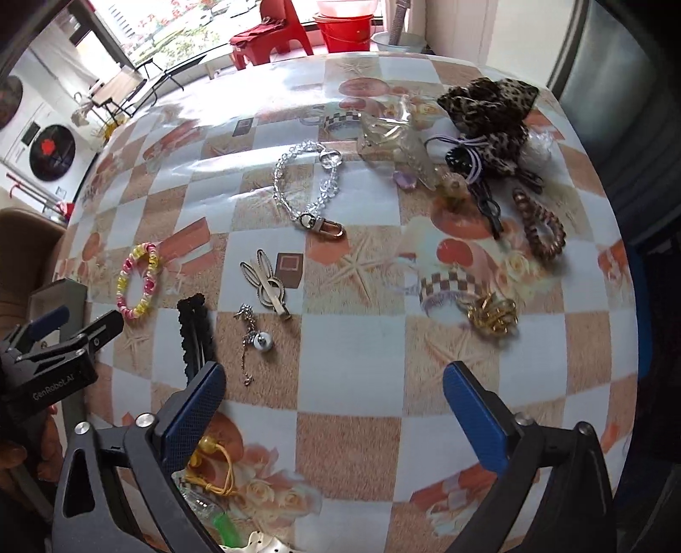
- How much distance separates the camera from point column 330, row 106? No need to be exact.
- About 22 cm.
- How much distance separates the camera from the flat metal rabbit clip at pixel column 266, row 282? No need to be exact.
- About 18 cm.
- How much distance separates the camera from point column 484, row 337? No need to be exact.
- About 15 cm.
